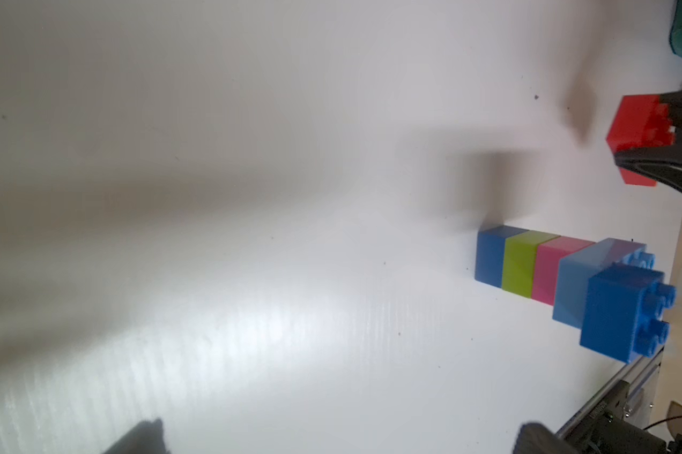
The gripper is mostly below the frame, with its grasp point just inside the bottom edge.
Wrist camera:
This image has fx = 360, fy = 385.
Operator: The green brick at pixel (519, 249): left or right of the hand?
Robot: right
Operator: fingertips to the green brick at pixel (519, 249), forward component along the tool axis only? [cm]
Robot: 12.4
